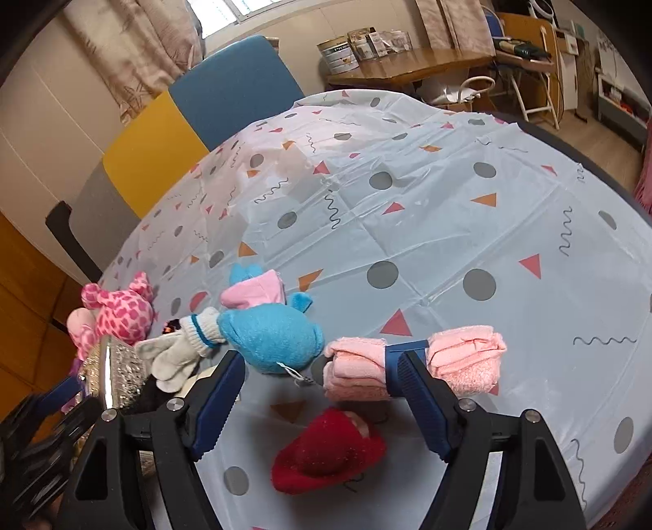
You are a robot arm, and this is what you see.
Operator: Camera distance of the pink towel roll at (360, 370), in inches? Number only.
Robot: 6.1
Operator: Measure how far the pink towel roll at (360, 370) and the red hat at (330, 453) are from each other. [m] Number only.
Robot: 0.060
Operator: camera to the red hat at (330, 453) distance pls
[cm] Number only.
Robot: 13.7
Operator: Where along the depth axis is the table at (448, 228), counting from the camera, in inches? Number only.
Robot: 8.9
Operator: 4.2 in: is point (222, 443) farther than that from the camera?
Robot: Yep
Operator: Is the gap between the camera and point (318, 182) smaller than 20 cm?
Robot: Nope
